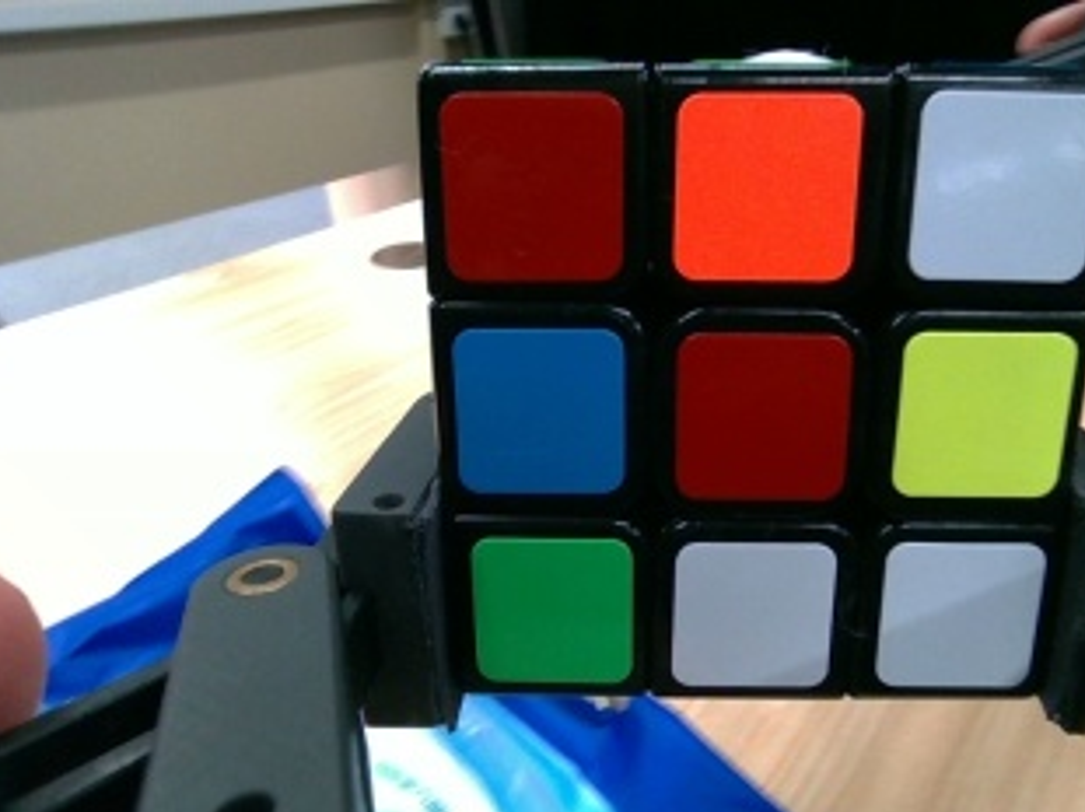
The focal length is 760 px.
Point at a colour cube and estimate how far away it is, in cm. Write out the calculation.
Position in the image: (764, 257)
Endpoints: (435, 379), (1083, 379)
Span in the image = 1083 - 435 = 648 px
Physical span: about 6.3 cm
Depth = focal length * physical span / span in the image = 760 * 6.3 / 648 = 7.4 cm
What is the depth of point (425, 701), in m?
0.077
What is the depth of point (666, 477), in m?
0.077
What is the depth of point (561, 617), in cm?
8.0
